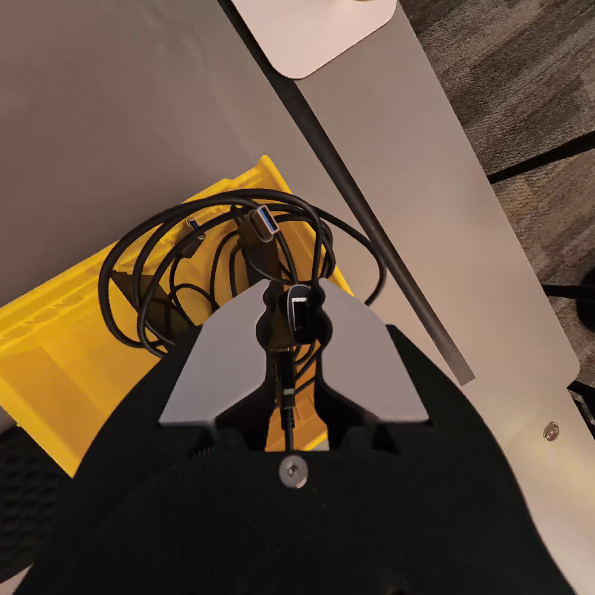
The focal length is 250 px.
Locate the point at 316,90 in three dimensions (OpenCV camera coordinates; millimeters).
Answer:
(22, -230, 278)

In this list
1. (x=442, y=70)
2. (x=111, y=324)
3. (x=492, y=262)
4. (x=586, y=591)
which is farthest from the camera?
(x=442, y=70)

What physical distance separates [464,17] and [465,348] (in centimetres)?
149.0

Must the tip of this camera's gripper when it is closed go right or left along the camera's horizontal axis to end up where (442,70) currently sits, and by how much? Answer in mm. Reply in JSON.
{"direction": "right", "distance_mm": 608}

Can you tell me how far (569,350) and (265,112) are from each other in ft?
1.769

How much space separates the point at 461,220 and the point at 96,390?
47.5cm

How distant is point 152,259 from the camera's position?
20.7 cm

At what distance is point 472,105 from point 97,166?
1447mm

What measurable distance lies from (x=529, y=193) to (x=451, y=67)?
66.0 centimetres

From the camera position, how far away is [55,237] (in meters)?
0.248

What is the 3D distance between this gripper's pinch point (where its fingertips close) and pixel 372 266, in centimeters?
19.3

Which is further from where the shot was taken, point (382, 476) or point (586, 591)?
point (586, 591)

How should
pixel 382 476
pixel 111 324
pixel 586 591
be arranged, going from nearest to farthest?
pixel 382 476 → pixel 111 324 → pixel 586 591

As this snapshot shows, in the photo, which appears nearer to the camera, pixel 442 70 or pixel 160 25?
pixel 160 25

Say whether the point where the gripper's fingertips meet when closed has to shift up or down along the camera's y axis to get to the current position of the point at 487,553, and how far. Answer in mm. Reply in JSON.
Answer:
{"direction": "down", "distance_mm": 48}

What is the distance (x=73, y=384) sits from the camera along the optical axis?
260 millimetres

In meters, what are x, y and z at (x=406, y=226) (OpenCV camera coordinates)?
(0.136, -0.088, 0.313)

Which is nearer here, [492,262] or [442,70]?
[492,262]

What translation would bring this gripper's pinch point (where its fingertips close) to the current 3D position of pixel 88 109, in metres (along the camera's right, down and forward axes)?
(-0.201, -0.176, 0.097)

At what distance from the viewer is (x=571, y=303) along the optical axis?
4.205ft

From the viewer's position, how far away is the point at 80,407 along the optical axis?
0.252m

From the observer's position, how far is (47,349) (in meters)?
0.254

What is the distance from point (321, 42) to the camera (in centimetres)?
27.0

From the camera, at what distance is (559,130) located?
3.821 ft

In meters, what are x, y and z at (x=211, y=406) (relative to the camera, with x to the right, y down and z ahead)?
(-0.023, 0.029, 0.067)

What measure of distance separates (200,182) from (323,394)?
27.0cm

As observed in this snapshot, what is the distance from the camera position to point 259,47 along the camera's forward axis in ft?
0.867
